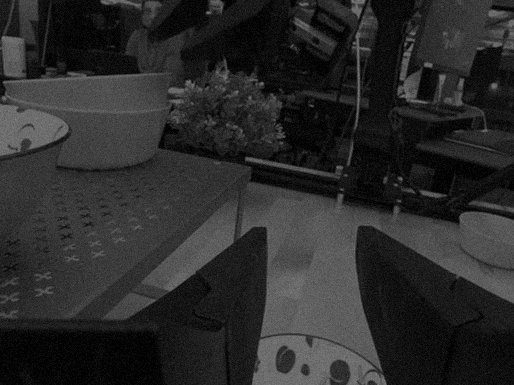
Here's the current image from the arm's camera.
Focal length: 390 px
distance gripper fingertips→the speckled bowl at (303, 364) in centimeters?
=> The speckled bowl at (303, 364) is 18.2 cm away.
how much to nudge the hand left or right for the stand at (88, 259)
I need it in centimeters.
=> 9.5 cm left, approximately.
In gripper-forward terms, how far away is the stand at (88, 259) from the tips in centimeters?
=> 6.0 cm or so.
